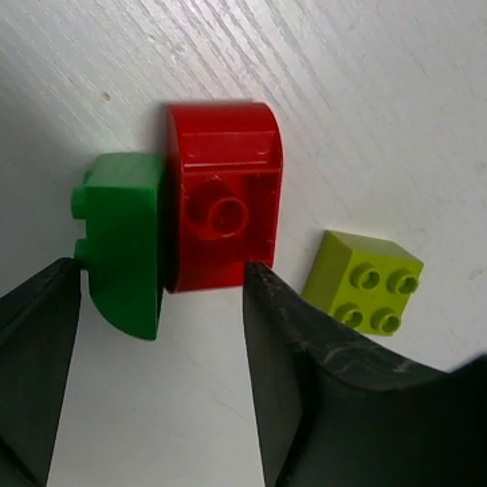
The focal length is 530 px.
Suppose a robot must pull the green brick seen at 124,240, not push it, so it lines up with the image centre. Which side of the green brick seen at 124,240 should the gripper hold, left or right? -> right
Printed on a clear overhead transparency and flipped over, which side of the green brick seen at 124,240 would the red brick seen at 222,199 show up on, left or right? -> left
